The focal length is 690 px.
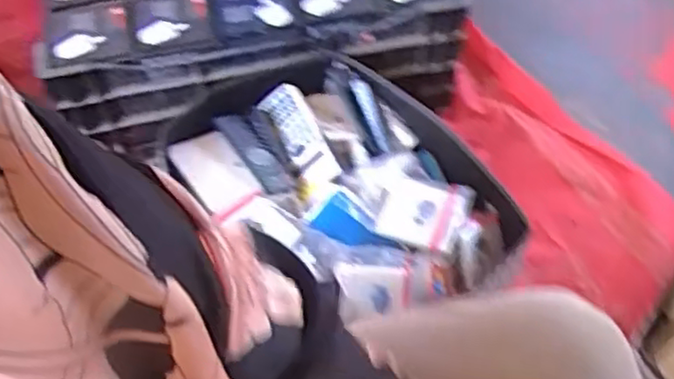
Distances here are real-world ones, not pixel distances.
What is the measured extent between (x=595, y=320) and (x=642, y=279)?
571 millimetres

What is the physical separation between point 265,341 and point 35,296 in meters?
0.13

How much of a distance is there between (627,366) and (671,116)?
0.84 meters

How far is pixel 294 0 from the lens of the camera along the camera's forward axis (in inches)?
39.79

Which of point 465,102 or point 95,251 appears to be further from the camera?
point 465,102

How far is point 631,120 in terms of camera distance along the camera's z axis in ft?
3.94

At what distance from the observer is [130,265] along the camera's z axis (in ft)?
0.72

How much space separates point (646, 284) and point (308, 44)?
0.58 m

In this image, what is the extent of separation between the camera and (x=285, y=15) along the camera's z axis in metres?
0.99

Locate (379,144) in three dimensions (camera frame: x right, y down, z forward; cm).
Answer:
(5.9, -6.2, 95.8)

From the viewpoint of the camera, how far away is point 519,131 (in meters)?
1.15

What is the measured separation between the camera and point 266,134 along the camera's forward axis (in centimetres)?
96.0

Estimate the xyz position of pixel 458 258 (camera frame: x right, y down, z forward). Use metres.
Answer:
(0.143, 0.081, 0.812)

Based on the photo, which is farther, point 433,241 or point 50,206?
point 433,241

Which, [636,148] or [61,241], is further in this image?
[636,148]

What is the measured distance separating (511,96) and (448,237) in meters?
0.47

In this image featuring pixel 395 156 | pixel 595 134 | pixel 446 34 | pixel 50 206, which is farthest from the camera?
pixel 595 134

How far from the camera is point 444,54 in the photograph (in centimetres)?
105.0

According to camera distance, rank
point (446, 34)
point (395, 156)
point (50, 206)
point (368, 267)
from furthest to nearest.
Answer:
point (446, 34)
point (395, 156)
point (368, 267)
point (50, 206)

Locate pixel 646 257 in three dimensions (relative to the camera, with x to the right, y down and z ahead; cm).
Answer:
(44.5, 9.7, 99.6)

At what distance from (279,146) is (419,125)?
19.7 cm

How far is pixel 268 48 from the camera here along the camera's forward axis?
99.0 cm

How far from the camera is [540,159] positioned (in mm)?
1115
